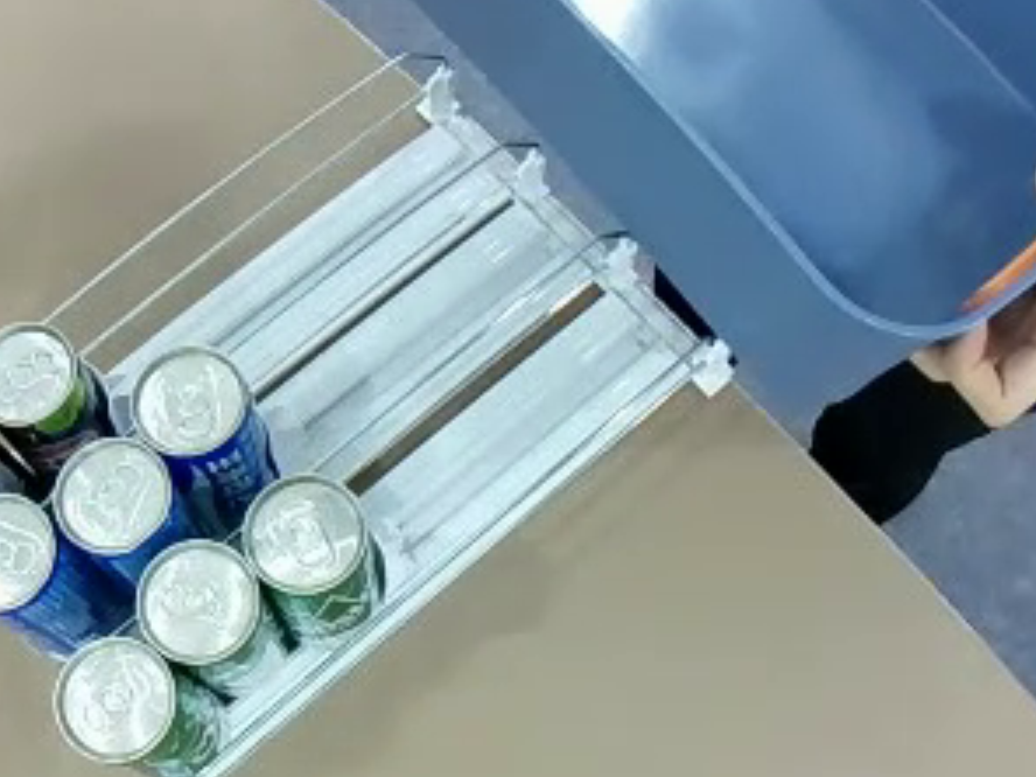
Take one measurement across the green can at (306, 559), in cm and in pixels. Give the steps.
Actual size ≈ 4.7 cm
Edges: (263, 581), (367, 529)
Apparent size = √((367 - 263)² + (581 - 529)²) = 116 px
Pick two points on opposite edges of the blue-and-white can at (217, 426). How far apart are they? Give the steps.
Actual size ≈ 4.5 cm
Edges: (169, 465), (251, 400)
Apparent size = √((251 - 169)² + (465 - 400)²) = 105 px
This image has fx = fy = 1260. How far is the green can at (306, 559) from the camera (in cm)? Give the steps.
Distance from the camera = focal length × actual size / apparent size = 1260 × 4.7 / 116 = 51.1 cm
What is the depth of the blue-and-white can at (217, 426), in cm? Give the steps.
Distance from the camera = focal length × actual size / apparent size = 1260 × 4.5 / 105 = 54.0 cm
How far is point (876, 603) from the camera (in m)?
0.65
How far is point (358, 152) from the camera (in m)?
0.72
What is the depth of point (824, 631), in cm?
64.8
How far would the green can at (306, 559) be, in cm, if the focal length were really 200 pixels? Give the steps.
Distance from the camera = focal length × actual size / apparent size = 200 × 4.7 / 116 = 8.1 cm
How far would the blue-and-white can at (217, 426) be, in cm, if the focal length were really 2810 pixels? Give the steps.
Distance from the camera = focal length × actual size / apparent size = 2810 × 4.5 / 105 = 120.4 cm
